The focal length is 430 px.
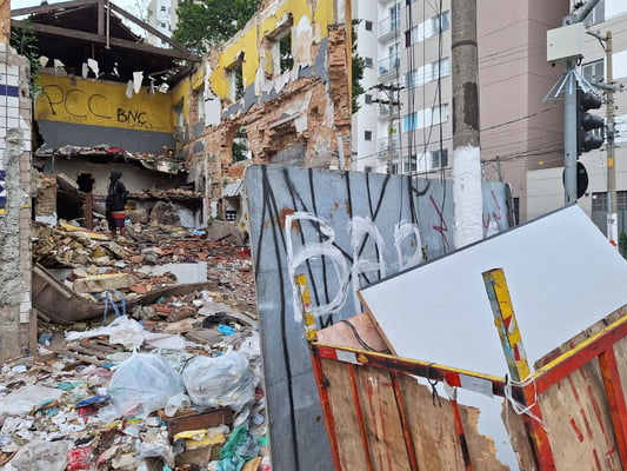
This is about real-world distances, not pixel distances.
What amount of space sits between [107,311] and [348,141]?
22.8 feet

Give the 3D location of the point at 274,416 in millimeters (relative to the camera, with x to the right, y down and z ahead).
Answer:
(-247, 1140, 2721)

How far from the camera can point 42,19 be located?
15253mm

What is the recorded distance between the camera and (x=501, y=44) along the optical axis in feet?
72.7

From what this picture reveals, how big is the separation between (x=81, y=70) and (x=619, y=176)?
23420 mm

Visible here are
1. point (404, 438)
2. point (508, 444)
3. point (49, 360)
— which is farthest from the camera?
point (49, 360)

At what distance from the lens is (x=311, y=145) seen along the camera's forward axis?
11.4 meters

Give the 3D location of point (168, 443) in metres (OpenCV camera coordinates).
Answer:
(-0.99, 1.42, 2.92)

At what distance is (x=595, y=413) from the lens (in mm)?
1639

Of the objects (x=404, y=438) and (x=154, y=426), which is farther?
(x=154, y=426)

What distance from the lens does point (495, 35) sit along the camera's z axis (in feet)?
73.5

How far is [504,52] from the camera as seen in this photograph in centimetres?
2206

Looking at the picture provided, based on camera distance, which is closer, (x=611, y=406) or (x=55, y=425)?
(x=611, y=406)

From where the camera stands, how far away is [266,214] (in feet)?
9.33

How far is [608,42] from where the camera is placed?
46.9 feet

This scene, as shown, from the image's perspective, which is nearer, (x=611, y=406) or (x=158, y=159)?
(x=611, y=406)

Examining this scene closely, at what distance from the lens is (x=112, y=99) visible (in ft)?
59.7

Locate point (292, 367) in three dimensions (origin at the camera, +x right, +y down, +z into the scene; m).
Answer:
(-0.14, 0.88, 2.86)

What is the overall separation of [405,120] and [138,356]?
2659 centimetres

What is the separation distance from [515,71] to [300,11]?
1449cm

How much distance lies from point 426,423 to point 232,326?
4.49 meters

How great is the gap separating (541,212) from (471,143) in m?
19.9

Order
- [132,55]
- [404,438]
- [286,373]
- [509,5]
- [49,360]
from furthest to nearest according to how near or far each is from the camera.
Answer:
[509,5], [132,55], [49,360], [286,373], [404,438]
